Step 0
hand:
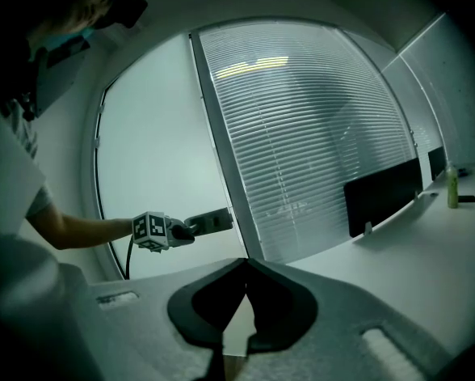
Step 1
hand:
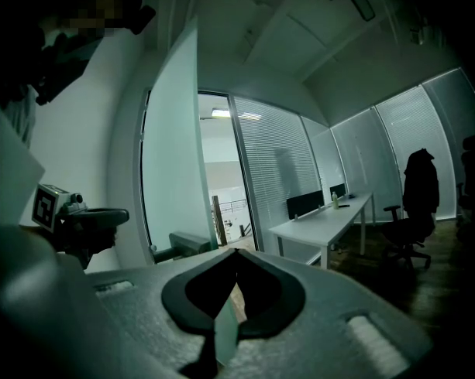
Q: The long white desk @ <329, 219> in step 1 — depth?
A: 900mm
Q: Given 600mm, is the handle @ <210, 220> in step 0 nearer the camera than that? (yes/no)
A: yes
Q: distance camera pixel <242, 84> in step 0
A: 458mm
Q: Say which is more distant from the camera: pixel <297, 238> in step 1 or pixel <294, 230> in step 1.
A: pixel <294, 230> in step 1
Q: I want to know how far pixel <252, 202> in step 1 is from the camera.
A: 1075mm
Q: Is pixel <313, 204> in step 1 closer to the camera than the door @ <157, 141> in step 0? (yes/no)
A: no
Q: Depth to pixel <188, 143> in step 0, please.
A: 483mm
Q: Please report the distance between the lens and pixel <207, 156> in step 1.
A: 2818mm
